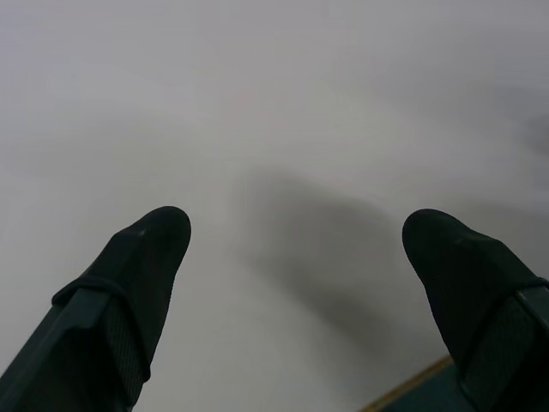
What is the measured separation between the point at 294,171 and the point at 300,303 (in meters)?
0.060

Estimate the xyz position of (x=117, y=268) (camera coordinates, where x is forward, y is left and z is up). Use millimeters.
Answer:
(64, 30, -12)

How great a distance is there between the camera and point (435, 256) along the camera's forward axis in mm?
84

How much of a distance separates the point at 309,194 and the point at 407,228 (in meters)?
0.049

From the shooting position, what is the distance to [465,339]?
0.230ft

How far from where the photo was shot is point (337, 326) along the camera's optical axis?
10.6 centimetres

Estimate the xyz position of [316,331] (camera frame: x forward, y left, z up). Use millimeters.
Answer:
(107, -13, -39)

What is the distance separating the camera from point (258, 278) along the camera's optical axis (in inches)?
4.73

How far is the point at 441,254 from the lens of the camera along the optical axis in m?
0.082

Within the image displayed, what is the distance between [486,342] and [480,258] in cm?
1.6

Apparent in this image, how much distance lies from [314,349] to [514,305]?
0.059m

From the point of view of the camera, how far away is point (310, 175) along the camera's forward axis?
0.144 m

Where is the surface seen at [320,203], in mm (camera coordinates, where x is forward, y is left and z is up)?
(137, -18, 1)

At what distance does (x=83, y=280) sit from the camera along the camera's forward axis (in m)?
0.062

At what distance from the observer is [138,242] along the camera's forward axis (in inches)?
2.83

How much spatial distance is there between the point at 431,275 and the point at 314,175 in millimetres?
70

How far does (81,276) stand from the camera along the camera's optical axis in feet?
0.208
